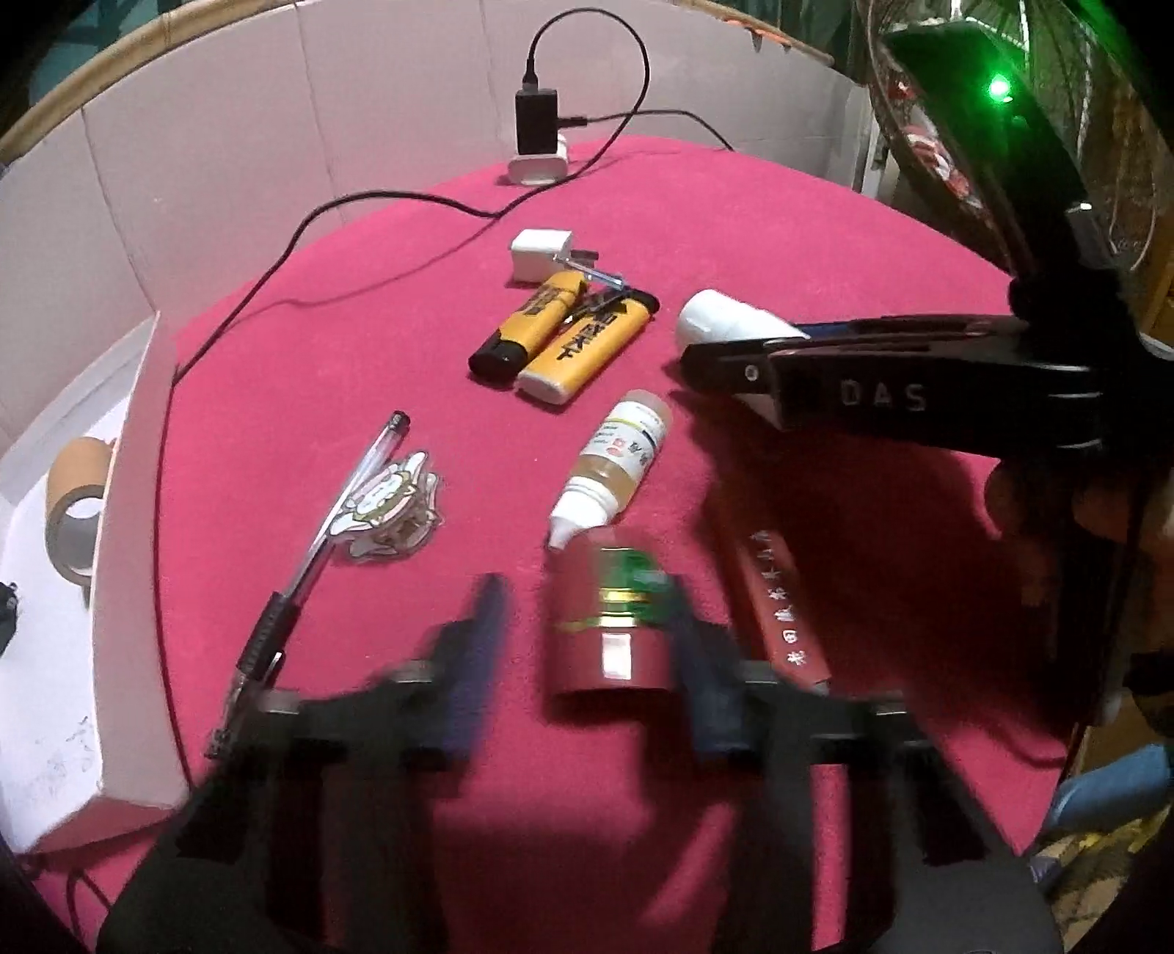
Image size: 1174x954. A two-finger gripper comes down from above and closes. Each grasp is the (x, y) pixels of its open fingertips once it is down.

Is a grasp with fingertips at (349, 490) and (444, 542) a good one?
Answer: Yes

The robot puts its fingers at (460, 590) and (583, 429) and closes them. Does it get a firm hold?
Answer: No

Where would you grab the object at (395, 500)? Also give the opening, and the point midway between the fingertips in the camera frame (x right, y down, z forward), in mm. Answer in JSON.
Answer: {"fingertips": [[360, 481], [436, 555]], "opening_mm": 45, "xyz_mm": [-61, 11, 139]}

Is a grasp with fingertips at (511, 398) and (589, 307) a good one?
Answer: No

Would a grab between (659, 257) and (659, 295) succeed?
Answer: No

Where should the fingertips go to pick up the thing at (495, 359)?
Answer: [[510, 299], [683, 313]]

